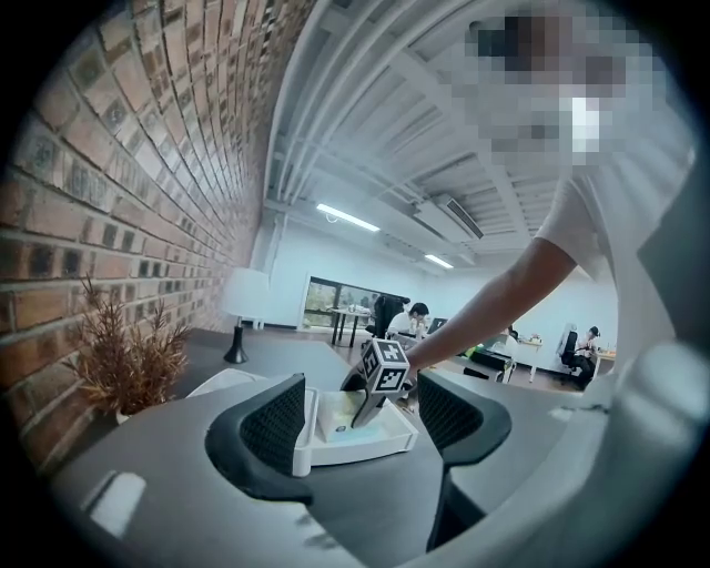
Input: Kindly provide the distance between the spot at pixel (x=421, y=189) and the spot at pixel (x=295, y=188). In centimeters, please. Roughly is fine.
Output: roughly 203 cm
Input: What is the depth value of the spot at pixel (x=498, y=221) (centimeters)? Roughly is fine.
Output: roughly 255 cm
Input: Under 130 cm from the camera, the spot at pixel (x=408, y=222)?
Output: no
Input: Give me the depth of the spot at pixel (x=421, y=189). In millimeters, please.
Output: roughly 2324 mm
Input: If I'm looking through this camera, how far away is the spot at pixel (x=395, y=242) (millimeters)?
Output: roughly 4345 mm
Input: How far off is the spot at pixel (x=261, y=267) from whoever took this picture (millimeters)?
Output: roughly 3370 mm
